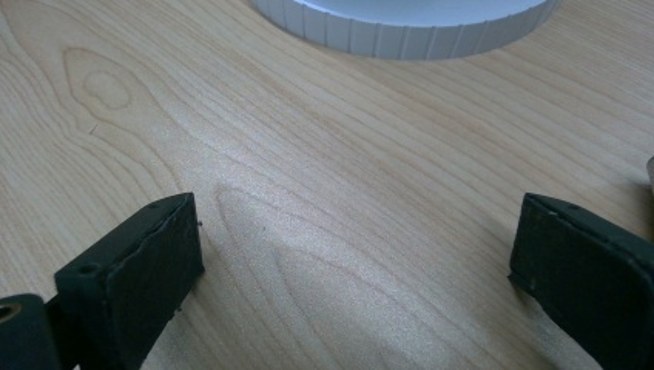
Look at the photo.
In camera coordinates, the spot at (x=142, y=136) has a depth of 12 centimetres.
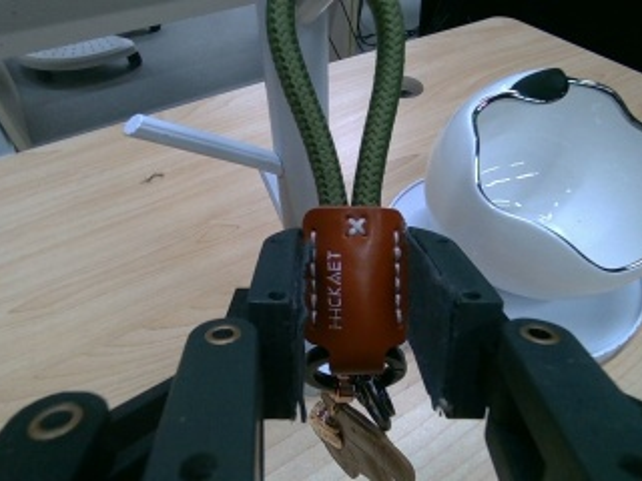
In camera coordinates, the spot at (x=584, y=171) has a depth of 28 centimetres.
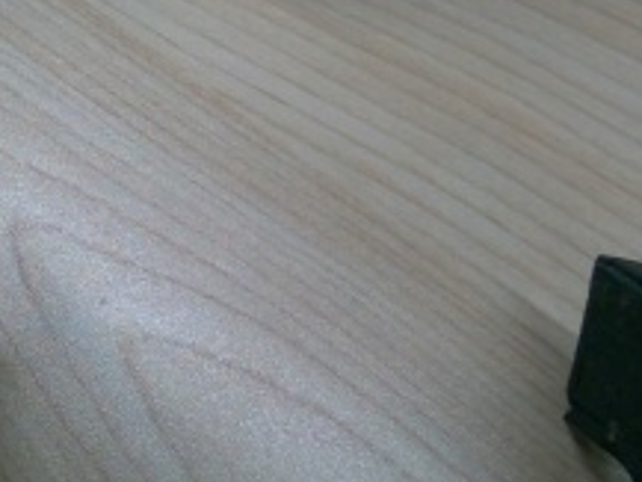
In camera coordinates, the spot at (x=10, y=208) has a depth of 10 centimetres.
